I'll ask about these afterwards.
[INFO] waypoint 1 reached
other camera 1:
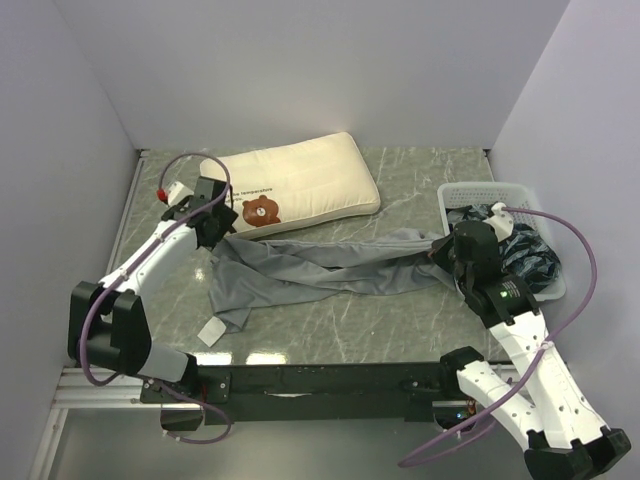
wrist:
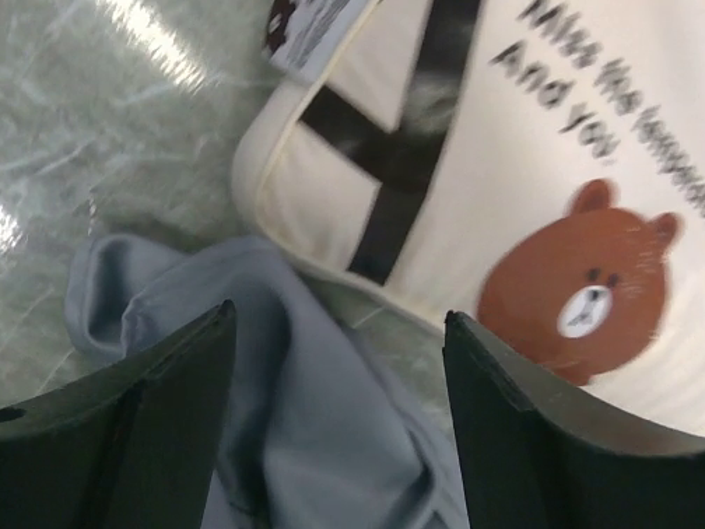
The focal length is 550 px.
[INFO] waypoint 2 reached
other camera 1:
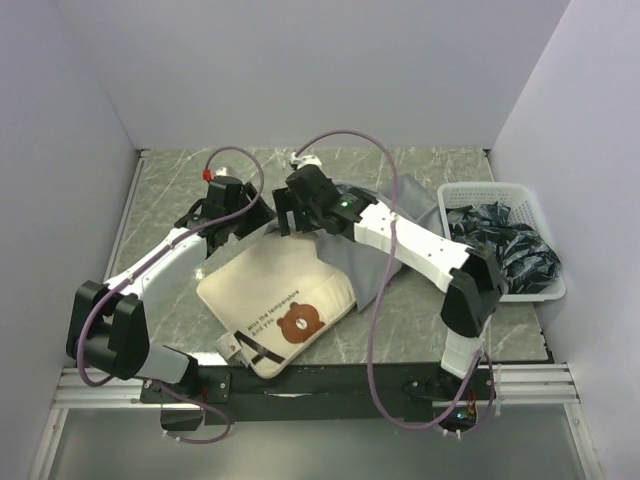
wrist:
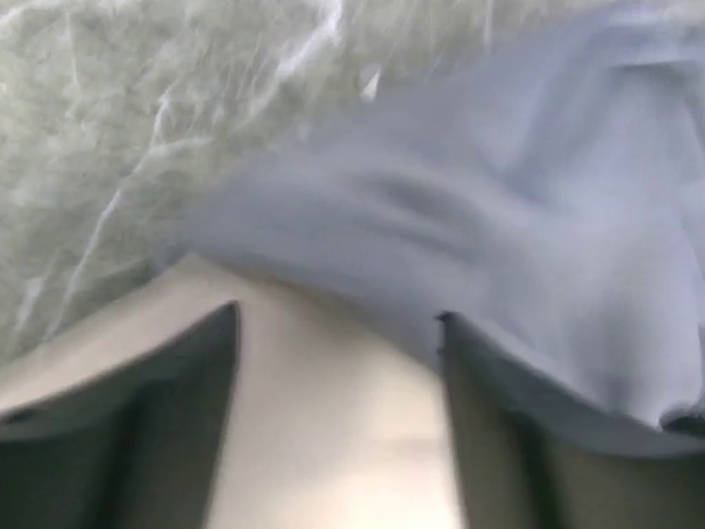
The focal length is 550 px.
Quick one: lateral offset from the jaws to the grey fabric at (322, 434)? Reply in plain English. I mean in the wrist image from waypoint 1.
To be in line with the grey fabric at (322, 434), the fingertips should slide 1.0 cm to the left.

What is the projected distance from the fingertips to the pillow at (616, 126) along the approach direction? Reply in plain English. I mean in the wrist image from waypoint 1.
Counting only the direction the gripper points, the pillow at (616, 126) is ahead of the jaw tips by 7.5 cm.

